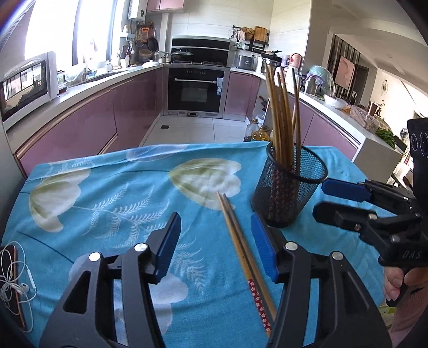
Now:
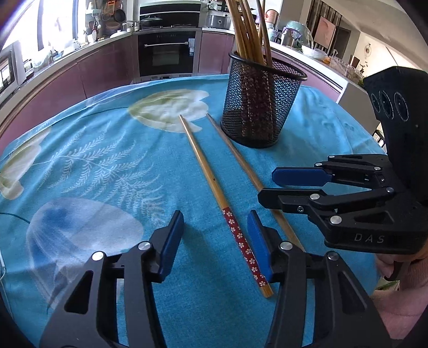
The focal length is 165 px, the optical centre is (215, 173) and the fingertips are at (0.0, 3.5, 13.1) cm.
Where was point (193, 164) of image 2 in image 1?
[228, 242]
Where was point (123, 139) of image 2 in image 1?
[167, 208]
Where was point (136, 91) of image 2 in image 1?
[176, 155]
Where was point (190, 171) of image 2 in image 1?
[225, 247]
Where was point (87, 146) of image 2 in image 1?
[132, 207]
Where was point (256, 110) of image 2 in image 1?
[282, 199]
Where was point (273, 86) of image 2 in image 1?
[298, 185]
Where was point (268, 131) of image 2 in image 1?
[289, 215]
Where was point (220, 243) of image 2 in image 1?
[243, 302]
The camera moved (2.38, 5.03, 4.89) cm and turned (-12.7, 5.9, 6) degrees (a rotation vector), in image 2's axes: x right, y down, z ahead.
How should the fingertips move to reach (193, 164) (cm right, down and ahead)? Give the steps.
In image 1: (228, 242)
Lens distortion: too large to triangulate
Depth ≈ 16.5 cm
Right of the camera = (x - centre x) · depth / focal length = (193 - 215) · 16.5 / 165 = -2.2 cm
Down from the camera = (y - centre y) · depth / focal length = (164 - 173) · 16.5 / 165 = -0.9 cm
Offset = (right, down, depth) - fingertips = (-2.2, -0.9, 16.5) - (0.0, 3.5, 13.1) = (-2.2, -4.4, 3.4) cm
Between the fingers? no
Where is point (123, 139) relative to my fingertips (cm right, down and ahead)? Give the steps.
In image 1: (167, 208)
Lens distortion: too large to triangulate
Depth ≈ 17.5 cm
Right of the camera ≈ -11.2 cm
Down from the camera ≈ -4.1 cm
Offset = (right, down, depth) - fingertips = (-11.2, -4.1, 17.5) - (0.0, 3.5, 13.1) = (-11.2, -7.6, 4.4) cm
Between the fingers? no
